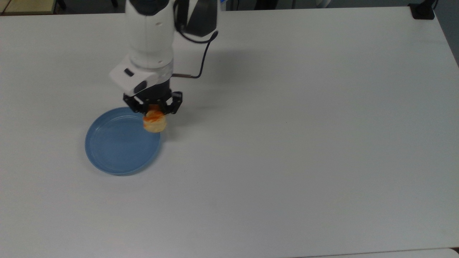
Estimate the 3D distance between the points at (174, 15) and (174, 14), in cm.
0.4
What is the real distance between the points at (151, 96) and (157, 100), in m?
0.039
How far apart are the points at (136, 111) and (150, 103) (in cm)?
5.0
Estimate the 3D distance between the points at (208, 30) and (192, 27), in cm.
3.6
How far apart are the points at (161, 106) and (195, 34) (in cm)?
19.7
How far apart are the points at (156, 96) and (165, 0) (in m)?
0.221
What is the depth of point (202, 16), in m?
0.619
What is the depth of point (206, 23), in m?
0.629
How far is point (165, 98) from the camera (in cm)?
74.5
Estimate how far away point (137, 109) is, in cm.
77.2
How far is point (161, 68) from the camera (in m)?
0.627
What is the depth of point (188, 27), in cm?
64.0
